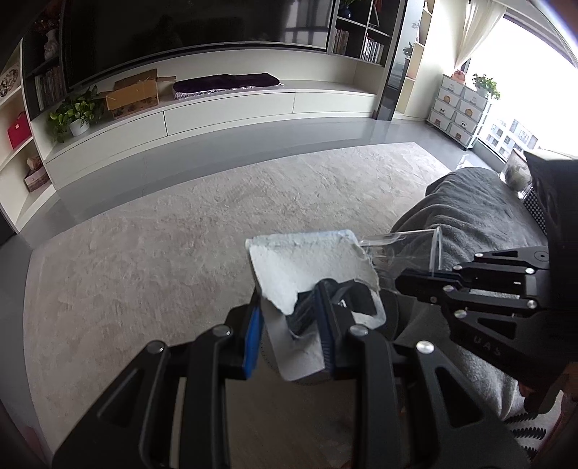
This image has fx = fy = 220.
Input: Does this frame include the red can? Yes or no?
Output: No
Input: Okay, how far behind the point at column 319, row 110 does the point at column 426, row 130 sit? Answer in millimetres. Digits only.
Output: 466
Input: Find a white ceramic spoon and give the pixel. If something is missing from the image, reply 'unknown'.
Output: unknown
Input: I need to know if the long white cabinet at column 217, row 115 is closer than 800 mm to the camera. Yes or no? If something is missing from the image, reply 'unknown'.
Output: No
